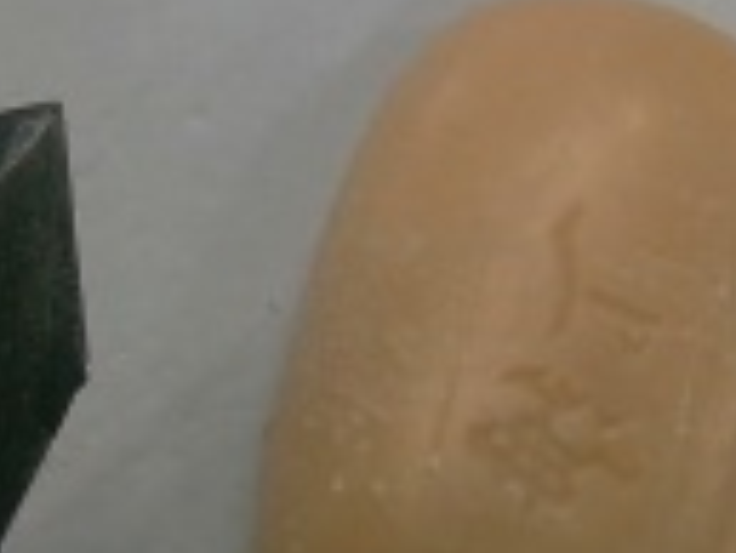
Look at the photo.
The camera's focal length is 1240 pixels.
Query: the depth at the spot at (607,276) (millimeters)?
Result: 129
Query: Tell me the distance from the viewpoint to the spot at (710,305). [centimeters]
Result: 13.0
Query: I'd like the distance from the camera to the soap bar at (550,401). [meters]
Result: 0.127
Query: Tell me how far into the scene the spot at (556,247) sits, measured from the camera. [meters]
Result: 0.130
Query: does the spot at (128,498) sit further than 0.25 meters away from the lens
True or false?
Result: False.
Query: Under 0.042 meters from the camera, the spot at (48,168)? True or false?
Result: False.
